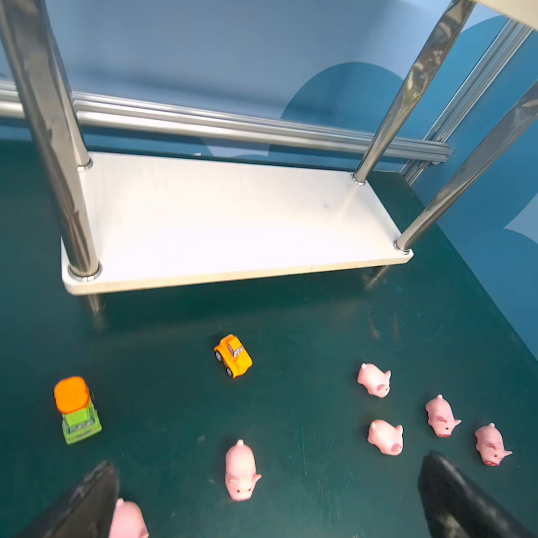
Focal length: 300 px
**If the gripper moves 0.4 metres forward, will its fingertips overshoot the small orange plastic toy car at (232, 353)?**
yep

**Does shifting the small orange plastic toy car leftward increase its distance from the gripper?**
yep

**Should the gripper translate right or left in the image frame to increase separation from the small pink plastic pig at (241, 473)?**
right

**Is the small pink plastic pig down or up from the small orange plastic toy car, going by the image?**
down

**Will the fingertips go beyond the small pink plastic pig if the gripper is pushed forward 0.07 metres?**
nope

